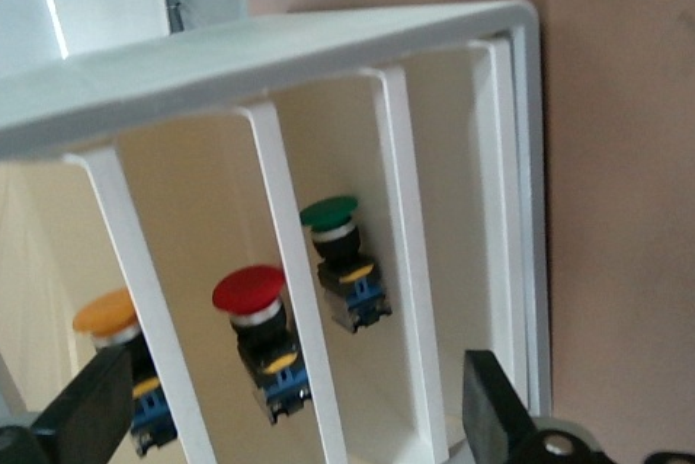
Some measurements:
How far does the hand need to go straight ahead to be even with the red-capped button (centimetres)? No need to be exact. 13 cm
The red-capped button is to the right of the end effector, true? No
